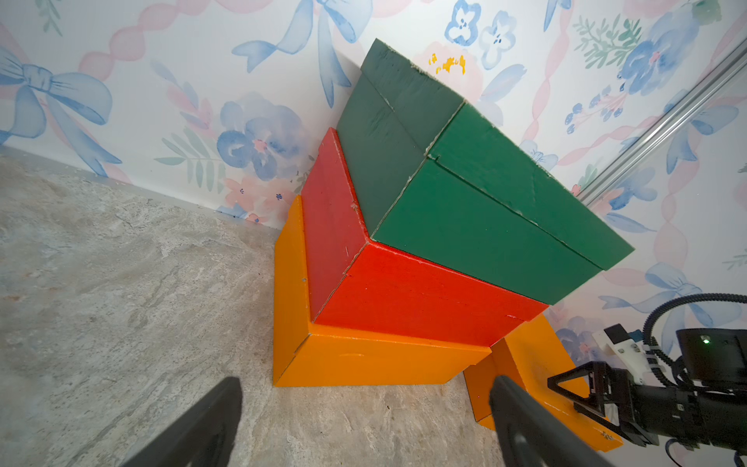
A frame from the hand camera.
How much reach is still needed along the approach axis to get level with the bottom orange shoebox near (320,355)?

I'd say 5.9 inches.

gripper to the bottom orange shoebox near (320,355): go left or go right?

For the bottom orange shoebox near (320,355), it's left.

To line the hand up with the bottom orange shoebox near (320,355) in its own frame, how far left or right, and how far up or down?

Move 2.2 inches to the left and 6.4 inches down.

